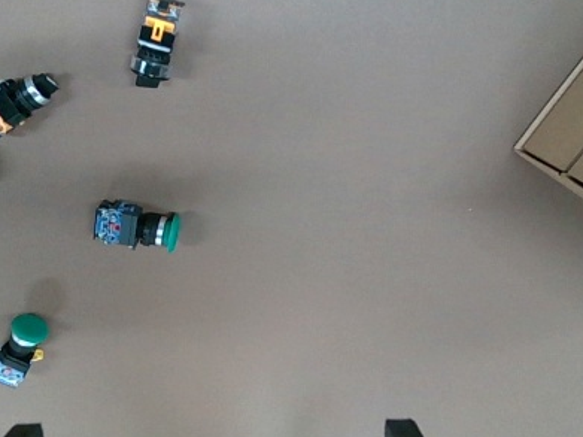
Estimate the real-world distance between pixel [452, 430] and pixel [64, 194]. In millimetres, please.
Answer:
~518 mm.
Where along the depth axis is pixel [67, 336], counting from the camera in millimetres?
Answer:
~611 mm.
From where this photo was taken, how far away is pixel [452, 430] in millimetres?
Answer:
~699 mm.
